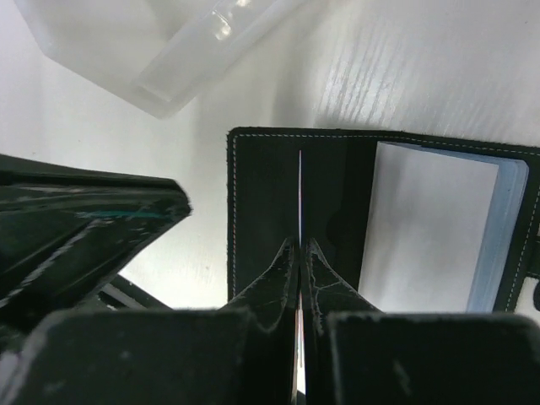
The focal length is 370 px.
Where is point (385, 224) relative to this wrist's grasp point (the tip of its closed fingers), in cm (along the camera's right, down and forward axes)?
(5.0, -0.5, 4.2)

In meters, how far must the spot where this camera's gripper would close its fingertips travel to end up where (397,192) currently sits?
0.067

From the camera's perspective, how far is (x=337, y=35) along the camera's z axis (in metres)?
0.187

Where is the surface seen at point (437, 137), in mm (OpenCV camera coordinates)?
(83, -32, 173)

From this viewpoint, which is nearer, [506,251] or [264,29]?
[506,251]

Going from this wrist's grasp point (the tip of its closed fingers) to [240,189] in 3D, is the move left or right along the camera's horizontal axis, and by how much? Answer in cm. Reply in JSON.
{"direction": "left", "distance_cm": 2.7}

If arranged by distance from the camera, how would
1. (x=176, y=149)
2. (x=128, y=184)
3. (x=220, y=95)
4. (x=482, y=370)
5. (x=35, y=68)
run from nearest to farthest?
(x=482, y=370) → (x=128, y=184) → (x=220, y=95) → (x=176, y=149) → (x=35, y=68)

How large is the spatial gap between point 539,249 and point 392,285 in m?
0.072

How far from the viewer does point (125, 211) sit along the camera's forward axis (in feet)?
0.505

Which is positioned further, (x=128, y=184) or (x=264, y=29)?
(x=264, y=29)

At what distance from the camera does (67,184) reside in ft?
0.482

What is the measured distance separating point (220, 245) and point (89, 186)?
0.131 meters

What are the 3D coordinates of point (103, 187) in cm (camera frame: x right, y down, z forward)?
(-6.5, -0.6, 15.1)

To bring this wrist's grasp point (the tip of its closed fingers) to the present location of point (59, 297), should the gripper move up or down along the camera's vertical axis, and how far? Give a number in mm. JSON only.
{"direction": "down", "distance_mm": 21}

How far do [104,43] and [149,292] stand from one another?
0.676ft

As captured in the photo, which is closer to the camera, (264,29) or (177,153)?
(264,29)

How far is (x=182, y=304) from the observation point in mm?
309

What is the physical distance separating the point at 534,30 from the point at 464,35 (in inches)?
1.08

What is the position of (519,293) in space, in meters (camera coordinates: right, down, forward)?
(0.119, 0.043, 0.162)

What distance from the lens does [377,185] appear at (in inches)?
7.38

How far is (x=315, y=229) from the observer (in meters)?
0.187

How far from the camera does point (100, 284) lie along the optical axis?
161 millimetres

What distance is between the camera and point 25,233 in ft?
0.462

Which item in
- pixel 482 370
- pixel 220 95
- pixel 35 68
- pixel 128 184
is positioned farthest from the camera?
pixel 35 68

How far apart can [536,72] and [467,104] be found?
29mm

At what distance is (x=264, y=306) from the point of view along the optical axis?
8.0cm

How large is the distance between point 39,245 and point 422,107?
17.6 cm
